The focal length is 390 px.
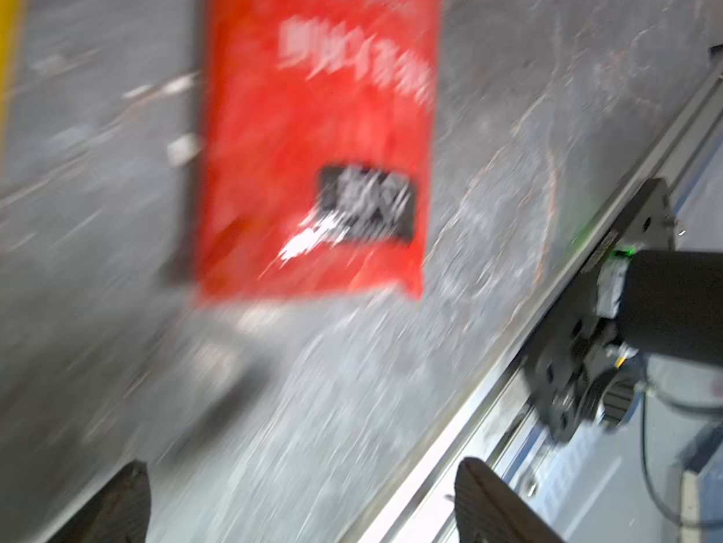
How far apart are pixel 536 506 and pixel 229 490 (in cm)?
20.5

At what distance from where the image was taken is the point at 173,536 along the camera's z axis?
0.115m

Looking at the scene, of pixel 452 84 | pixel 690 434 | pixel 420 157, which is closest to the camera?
pixel 420 157

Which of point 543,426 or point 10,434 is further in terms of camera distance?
point 543,426

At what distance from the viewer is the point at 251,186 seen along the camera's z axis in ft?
0.336

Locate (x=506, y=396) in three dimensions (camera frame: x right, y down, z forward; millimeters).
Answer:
(77, 64, 229)

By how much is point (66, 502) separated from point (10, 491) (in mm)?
14

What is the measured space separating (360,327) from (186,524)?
0.087 m

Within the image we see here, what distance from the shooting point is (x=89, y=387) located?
0.097 m

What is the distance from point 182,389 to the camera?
0.373ft

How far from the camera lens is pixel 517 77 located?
0.214m

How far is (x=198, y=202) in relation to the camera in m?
0.113

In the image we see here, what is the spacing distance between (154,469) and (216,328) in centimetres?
4.3

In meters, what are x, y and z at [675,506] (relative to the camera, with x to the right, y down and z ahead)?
(0.290, 0.207, 0.419)

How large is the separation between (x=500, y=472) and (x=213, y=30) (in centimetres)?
23.9

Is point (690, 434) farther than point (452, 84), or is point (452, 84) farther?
point (690, 434)

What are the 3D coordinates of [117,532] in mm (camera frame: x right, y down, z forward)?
(-51, 51, 75)

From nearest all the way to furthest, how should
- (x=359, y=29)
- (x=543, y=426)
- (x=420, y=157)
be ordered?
(x=359, y=29) → (x=420, y=157) → (x=543, y=426)

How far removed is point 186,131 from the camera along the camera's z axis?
0.109 m

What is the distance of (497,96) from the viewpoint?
20.4 centimetres

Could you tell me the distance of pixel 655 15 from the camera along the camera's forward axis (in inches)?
12.55

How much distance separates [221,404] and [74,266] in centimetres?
5.9
